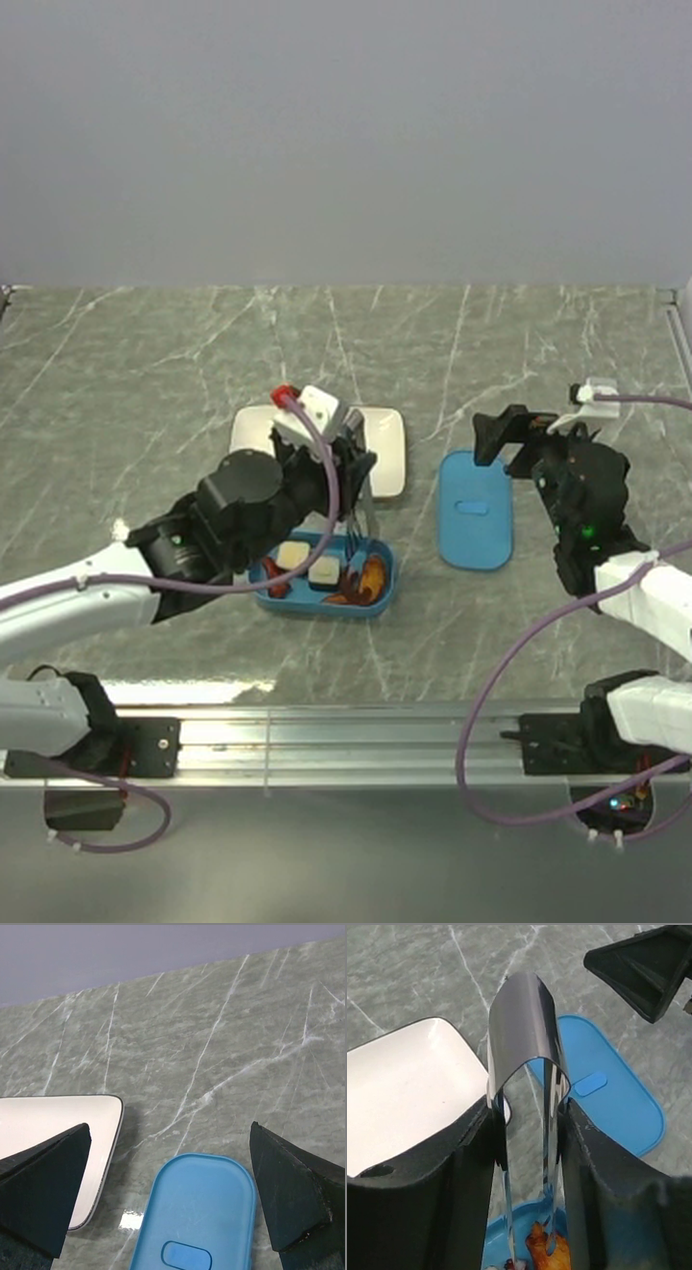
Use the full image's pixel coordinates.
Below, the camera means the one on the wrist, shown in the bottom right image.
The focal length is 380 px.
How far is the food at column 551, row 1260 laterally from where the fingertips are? 0.011 m to the right
